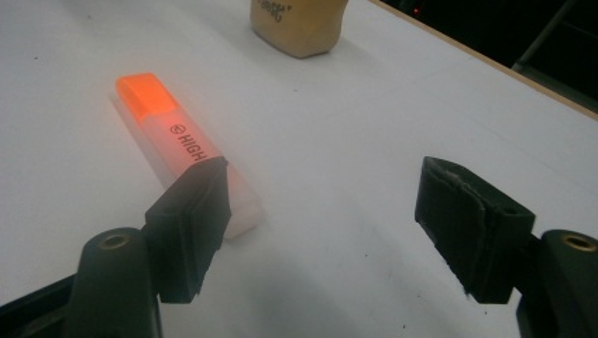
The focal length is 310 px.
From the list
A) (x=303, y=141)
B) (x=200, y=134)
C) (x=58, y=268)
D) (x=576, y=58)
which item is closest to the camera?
(x=58, y=268)

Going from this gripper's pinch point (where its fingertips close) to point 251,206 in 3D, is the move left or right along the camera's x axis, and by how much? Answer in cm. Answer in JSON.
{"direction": "left", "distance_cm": 3.1}

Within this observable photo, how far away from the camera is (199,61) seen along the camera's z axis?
0.23 m

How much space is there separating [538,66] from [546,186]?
4.872 ft

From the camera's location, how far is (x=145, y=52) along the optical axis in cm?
22.2

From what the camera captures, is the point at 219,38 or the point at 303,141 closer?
the point at 303,141

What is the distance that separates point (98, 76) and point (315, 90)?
14.6 cm

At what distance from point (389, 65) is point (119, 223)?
27.1 centimetres

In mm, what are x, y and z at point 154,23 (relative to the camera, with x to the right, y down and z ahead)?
(-121, -123, 256)

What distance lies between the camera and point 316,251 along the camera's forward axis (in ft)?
0.46

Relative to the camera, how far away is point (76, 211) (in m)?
0.13

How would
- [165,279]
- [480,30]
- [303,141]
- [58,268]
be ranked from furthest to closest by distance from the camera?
[480,30] > [303,141] > [58,268] > [165,279]

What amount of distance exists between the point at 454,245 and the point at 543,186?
0.622 feet

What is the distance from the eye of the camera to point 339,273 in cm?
13.4

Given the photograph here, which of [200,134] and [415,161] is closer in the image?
[200,134]

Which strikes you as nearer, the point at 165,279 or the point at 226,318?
the point at 165,279

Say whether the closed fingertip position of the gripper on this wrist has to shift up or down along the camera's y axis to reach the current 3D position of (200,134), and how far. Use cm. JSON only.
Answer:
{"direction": "up", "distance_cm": 2.4}

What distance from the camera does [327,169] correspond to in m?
0.18

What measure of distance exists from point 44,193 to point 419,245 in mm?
174

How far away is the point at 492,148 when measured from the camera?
0.23 metres

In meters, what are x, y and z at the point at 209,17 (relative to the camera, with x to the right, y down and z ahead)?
(-0.084, -0.142, 0.287)

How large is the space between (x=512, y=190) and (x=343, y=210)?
12.8cm

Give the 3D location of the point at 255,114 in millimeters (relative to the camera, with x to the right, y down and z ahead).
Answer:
(-28, -35, 200)

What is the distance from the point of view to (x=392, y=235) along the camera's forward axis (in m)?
0.15

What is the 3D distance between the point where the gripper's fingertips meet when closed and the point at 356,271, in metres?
0.05

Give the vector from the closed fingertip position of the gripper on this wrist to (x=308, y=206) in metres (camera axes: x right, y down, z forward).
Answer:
(-0.004, 0.013, 0.044)

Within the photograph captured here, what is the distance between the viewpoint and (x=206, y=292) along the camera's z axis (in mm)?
116
